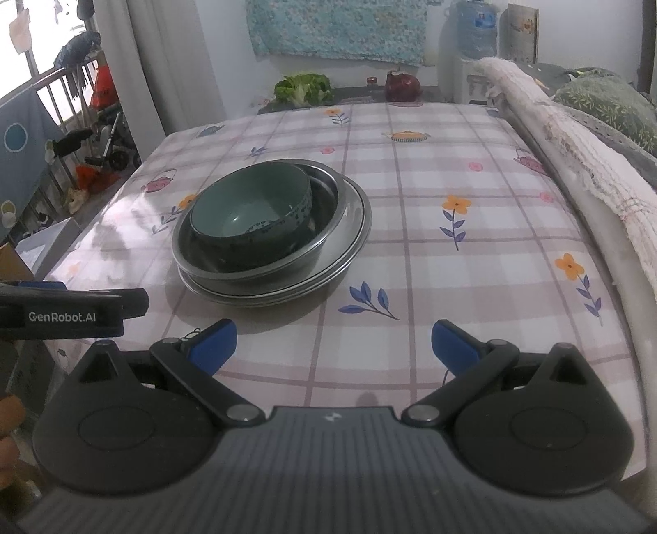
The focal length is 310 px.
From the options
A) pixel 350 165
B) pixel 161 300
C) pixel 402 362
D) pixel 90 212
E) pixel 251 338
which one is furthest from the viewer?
pixel 90 212

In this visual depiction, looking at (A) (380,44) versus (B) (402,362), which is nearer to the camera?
(B) (402,362)

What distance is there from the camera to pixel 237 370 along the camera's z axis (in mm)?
219

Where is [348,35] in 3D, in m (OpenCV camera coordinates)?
(0.103, -1.473, 1.714)

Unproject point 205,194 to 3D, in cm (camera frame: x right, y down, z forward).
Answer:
(-12.7, -5.7, 28.2)

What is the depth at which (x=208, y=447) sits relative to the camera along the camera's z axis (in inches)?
1.71

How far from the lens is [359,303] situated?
252mm

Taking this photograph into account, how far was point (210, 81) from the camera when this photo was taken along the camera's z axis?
1523 mm

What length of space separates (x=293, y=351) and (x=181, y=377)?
167mm

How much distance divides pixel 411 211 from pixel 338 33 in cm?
199.9

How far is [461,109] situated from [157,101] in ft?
5.432

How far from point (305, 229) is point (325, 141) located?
289 mm

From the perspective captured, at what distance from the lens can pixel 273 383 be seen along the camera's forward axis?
0.209 metres

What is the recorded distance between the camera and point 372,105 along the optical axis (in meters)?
0.592

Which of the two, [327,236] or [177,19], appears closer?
[327,236]

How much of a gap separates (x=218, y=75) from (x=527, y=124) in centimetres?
174.3

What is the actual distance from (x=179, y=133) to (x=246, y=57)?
1.590 meters

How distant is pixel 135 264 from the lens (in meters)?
0.329

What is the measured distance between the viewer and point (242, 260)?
0.230m

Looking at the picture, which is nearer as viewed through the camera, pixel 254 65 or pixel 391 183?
pixel 391 183

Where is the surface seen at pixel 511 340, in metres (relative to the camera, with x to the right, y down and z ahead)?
(0.138, 0.069, 0.203)

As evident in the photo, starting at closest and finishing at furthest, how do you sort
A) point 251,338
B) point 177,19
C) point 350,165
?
1. point 251,338
2. point 350,165
3. point 177,19

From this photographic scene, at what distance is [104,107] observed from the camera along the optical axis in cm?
155.6
